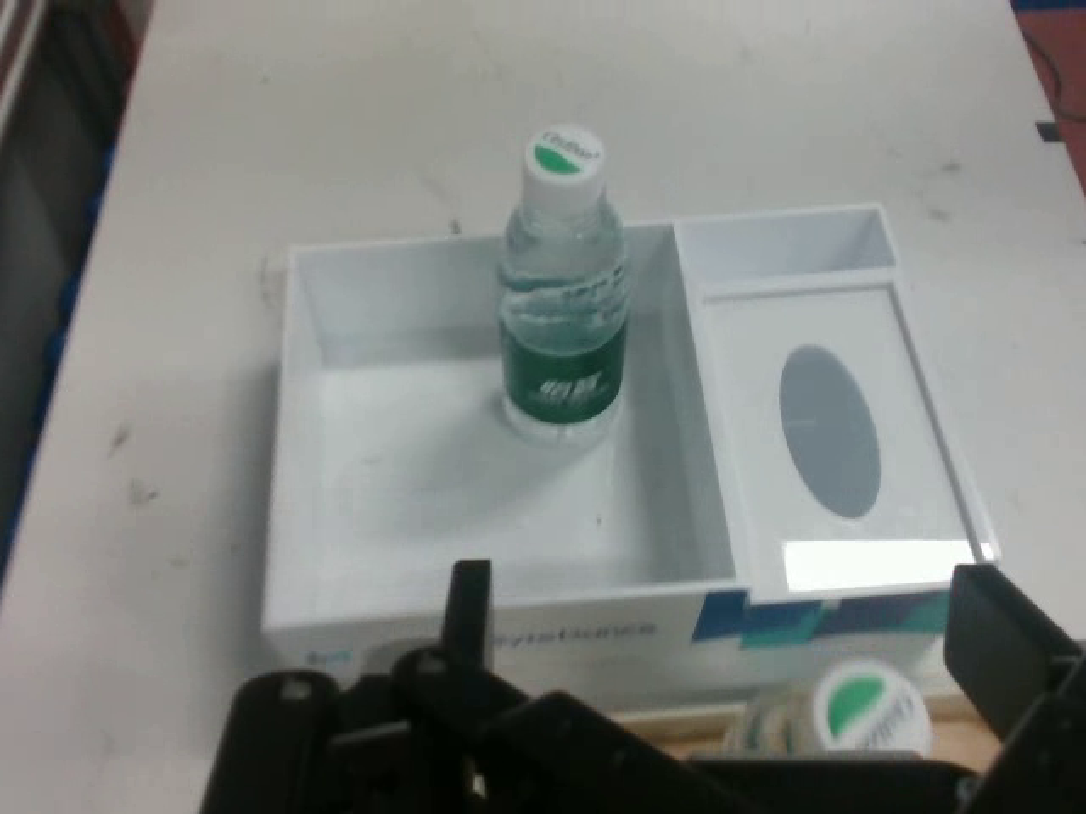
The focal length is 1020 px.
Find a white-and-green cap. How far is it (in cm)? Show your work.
Location: (564, 156)
Edge pixels: (564, 126), (564, 216)
Size in pixels = 216 - 126 = 90 px
Physical size ≈ 3.5 cm
Depth = focal length · physical size / size in pixels = 1020 · 3.5 / 90 = 39.7 cm
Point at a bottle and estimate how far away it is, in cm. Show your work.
Location: (564, 309)
Edge pixels: (501, 284), (628, 284)
Size in pixels = 628 - 501 = 127 px
Physical size ≈ 5.6 cm
Depth = focal length · physical size / size in pixels = 1020 · 5.6 / 127 = 45.0 cm
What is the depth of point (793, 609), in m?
0.422
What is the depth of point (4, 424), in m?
0.778
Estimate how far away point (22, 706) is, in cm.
46.8
